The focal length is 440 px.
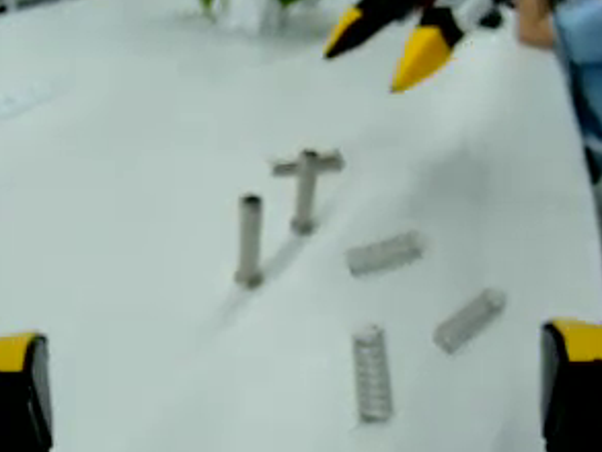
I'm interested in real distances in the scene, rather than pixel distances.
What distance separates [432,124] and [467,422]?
346 millimetres

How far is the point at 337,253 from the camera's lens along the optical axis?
0.28 metres

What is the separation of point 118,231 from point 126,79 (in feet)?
0.97

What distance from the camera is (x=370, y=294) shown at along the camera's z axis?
25.5cm

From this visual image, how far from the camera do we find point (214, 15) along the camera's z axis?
0.73 meters

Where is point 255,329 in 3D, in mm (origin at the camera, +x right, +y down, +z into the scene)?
(-23, 56, 227)

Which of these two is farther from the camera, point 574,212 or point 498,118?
point 498,118

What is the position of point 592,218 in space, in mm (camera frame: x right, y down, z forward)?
(261, 7, 330)

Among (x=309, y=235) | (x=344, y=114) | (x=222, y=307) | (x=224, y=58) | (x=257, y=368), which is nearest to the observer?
(x=257, y=368)

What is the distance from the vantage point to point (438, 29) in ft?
0.79

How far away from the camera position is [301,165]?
0.878 ft

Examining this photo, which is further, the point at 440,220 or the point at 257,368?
the point at 440,220

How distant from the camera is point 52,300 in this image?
21.8 centimetres

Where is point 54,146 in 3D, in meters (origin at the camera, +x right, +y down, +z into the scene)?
(-0.223, -0.062, 0.345)

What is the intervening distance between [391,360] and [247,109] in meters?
0.32

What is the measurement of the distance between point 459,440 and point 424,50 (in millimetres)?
215

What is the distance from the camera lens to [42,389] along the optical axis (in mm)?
87

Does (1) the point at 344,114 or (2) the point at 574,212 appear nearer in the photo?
(2) the point at 574,212

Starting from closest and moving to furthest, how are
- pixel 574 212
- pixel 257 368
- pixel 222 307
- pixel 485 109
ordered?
pixel 257 368 → pixel 222 307 → pixel 574 212 → pixel 485 109

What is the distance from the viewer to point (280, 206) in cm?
31.7

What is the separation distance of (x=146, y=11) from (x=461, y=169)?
2.497 ft

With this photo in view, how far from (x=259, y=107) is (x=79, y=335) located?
0.32 meters

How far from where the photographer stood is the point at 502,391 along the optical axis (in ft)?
0.66
